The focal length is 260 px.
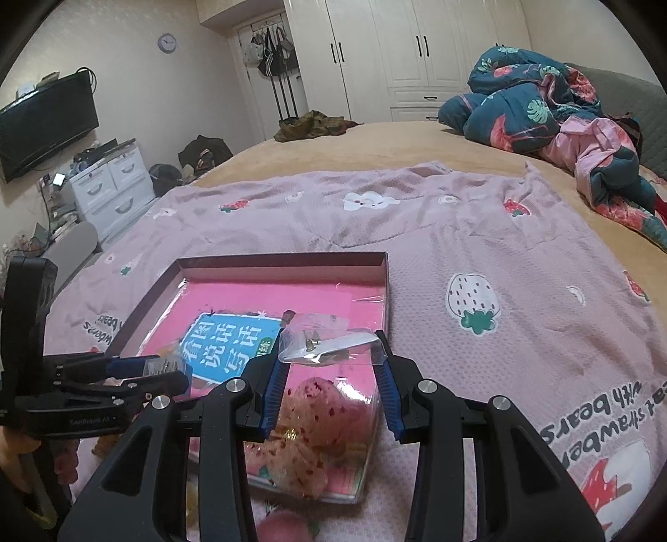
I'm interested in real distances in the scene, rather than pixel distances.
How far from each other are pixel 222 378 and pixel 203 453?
7.65 inches

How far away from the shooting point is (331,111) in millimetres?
2175

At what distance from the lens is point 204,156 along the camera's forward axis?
188.1 cm

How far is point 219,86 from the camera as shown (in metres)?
2.19

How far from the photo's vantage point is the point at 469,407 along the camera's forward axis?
6.7 cm

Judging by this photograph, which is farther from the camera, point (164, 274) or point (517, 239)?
point (164, 274)

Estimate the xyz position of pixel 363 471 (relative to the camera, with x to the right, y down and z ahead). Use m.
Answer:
(0.018, 0.111, 0.112)

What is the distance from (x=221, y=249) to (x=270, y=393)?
36.1cm

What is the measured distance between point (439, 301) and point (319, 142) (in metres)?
1.04

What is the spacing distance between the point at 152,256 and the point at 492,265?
573mm

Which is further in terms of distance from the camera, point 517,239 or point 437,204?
point 437,204

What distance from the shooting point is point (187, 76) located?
1695 mm

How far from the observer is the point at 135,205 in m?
1.20

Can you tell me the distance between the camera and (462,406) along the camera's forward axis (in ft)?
0.22

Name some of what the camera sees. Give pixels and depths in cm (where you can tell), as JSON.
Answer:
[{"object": "TV", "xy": [46, 125]}, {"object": "pink strawberry-print blanket", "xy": [480, 234], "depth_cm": 29.9}, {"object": "bow", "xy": [313, 421], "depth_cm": 14.3}]

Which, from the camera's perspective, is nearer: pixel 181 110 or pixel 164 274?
pixel 164 274

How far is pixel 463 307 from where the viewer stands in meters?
0.22

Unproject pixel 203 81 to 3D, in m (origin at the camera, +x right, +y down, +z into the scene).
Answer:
(-1.388, -2.089, 1.932)
